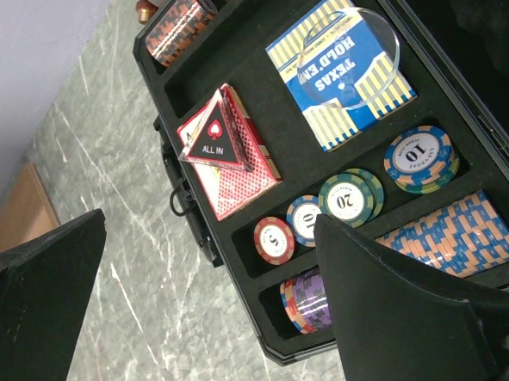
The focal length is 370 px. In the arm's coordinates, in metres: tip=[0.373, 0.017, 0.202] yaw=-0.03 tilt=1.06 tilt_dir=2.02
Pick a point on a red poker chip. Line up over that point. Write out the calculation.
Red poker chip: at (275, 242)
Spot straight below the gripper: (349, 201)
Gap right in the picture ≈ -0.062 m
Gap up in the picture ≈ -0.037 m
Picture right, in the arm's axes = (cos(yaw), sin(yaw)) = (cos(-0.03), sin(-0.03)) = (1.000, -0.030)
Picture up, in the arm's axes = (-sin(yaw), cos(yaw)) = (0.030, 1.000)
Move = gap right · picture right + gap up · picture up = -0.062 · (1.000, -0.030) + (-0.037) · (0.030, 1.000) = (-0.063, -0.035) m
Goal = tip + move = (0.373, 0.017) + (-0.063, -0.035) = (0.310, -0.018) m
Distance to move = √((-0.063)² + (-0.035)²) = 0.072 m
Lined up before the move (within 0.02 m)? 0.072 ≥ 0.02, so no
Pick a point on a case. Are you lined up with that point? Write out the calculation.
Case: at (224, 58)
Spot straight below the gripper: (349, 201)
Gap right in the picture ≈ -0.113 m
Gap up in the picture ≈ 0.124 m
Picture right, in the arm's axes = (cos(yaw), sin(yaw)) = (cos(-0.03), sin(-0.03)) = (1.000, -0.030)
Picture up, in the arm's axes = (-sin(yaw), cos(yaw)) = (0.030, 1.000)
Move = gap right · picture right + gap up · picture up = -0.113 · (1.000, -0.030) + 0.124 · (0.030, 1.000) = (-0.109, 0.127) m
Goal = tip + move = (0.373, 0.017) + (-0.109, 0.127) = (0.264, 0.144) m
Distance to move = √((-0.109)² + 0.127²) = 0.167 m
Lined up (within 0.02 m)? 0.167 ≥ 0.02, so no
